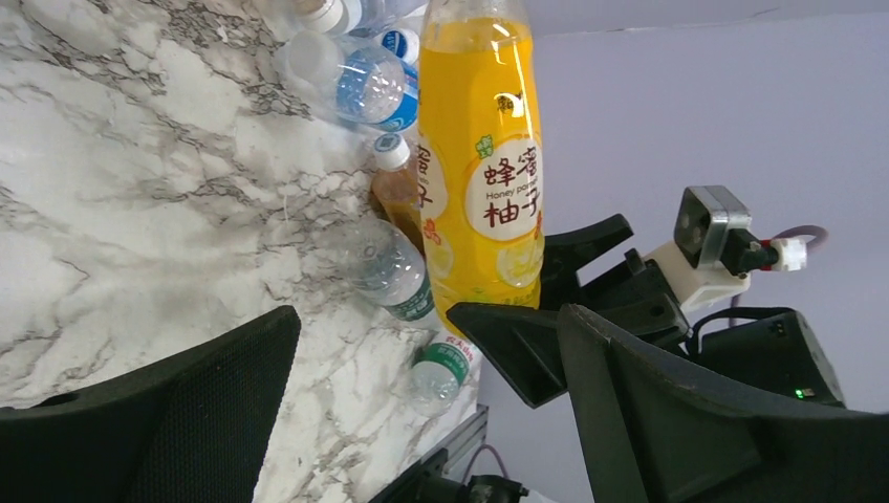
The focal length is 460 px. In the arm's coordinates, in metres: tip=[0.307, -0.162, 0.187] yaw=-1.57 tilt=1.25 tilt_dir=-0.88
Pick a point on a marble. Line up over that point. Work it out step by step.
Marble: at (183, 180)
Going straight down, the gripper lands at: (88, 262)
Error right in the image ≈ 0.056 m
Error up in the image ≈ 0.036 m
Image right, in the arm's axes = (cos(yaw), sin(yaw)) = (cos(-1.57), sin(-1.57)) = (0.001, -1.000)
Image up, in the arm's axes = (-sin(yaw), cos(yaw)) = (1.000, 0.001)
Move = error right × image right + error up × image up = 0.056 × (0.001, -1.000) + 0.036 × (1.000, 0.001) = (0.036, -0.056) m
Goal = tip + move = (0.307, -0.162) + (0.036, -0.056) = (0.343, -0.218) m
Distance to move = √(0.036² + (-0.056)²) = 0.067 m
Already lined up (within 0.02 m)? 0.067 ≥ 0.02, so no
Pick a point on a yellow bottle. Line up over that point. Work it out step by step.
Yellow bottle: at (479, 167)
Going straight down, the gripper lands at: (88, 262)
Error right in the image ≈ 0.071 m
Error up in the image ≈ 0.045 m
Image right, in the arm's axes = (cos(yaw), sin(yaw)) = (cos(-1.57), sin(-1.57)) = (0.001, -1.000)
Image up, in the arm's axes = (-sin(yaw), cos(yaw)) = (1.000, 0.001)
Move = error right × image right + error up × image up = 0.071 × (0.001, -1.000) + 0.045 × (1.000, 0.001) = (0.045, -0.071) m
Goal = tip + move = (0.307, -0.162) + (0.045, -0.071) = (0.352, -0.233) m
Distance to move = √(0.045² + (-0.071)²) = 0.084 m
Already lined up (within 0.02 m)? 0.084 ≥ 0.02, so no
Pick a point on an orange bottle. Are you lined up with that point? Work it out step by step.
Orange bottle: at (393, 186)
Going straight down, the gripper lands at: (88, 262)
Error right in the image ≈ 0.247 m
Error up in the image ≈ 0.022 m
Image right, in the arm's axes = (cos(yaw), sin(yaw)) = (cos(-1.57), sin(-1.57)) = (0.001, -1.000)
Image up, in the arm's axes = (-sin(yaw), cos(yaw)) = (1.000, 0.001)
Move = error right × image right + error up × image up = 0.247 × (0.001, -1.000) + 0.022 × (1.000, 0.001) = (0.022, -0.247) m
Goal = tip + move = (0.307, -0.162) + (0.022, -0.247) = (0.329, -0.409) m
Distance to move = √(0.022² + (-0.247)²) = 0.248 m
Lined up (within 0.02 m)? 0.248 ≥ 0.02, so no
